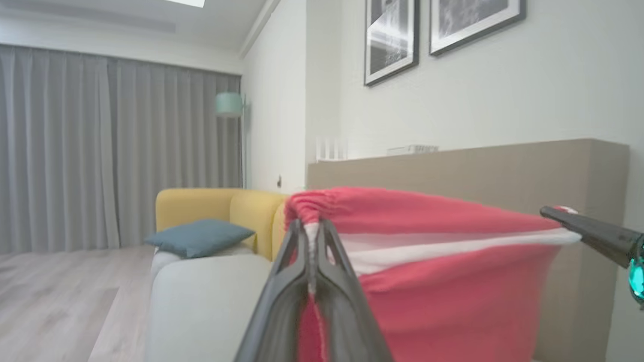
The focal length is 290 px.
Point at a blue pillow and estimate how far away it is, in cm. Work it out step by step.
Location: (193, 240)
Edges: (159, 249), (245, 227)
Size in pixels = √((245 − 159)² + (249 − 227)²) = 89 px
Actual size ≈ 50.6 cm
Depth = focal length × actual size ÷ size in pixels = 290 × 50.6 ÷ 89 = 164.9 cm
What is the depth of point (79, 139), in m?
3.021
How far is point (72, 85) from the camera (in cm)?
296.7
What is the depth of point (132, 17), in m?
2.904
